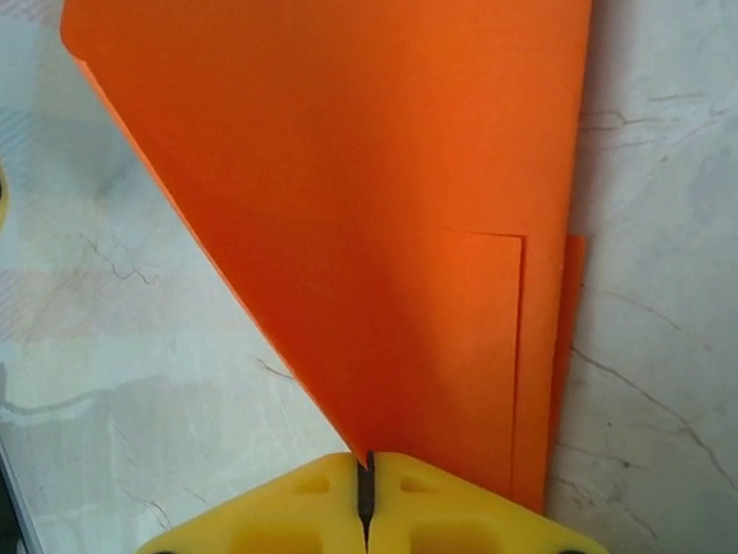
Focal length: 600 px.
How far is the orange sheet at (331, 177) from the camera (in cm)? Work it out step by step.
True size ≈ 6.2 cm
Edge pixels: (144, 160), (567, 200)
Size in pixels = √((567 − 144)² + (200 − 160)²) = 425 px
Depth = focal length × true size / size in pixels = 600 × 6.2 / 425 = 8.8 cm
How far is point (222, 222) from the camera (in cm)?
9.0
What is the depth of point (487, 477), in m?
0.081
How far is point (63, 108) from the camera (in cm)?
26.2
